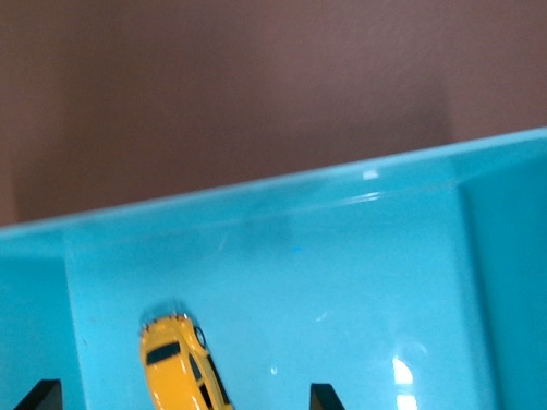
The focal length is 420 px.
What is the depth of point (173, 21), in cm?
31.4
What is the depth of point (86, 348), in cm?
33.1
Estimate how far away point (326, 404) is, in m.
0.129
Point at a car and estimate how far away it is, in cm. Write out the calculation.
Position in the image: (190, 388)
Opposite edges: (154, 403), (218, 375)
Span in the image = √((218 − 154)² + (403 − 375)²) = 70 px
True span ≈ 4.8 cm
Depth = focal length × true span / span in the image = 420 × 4.8 / 70 = 28.8 cm
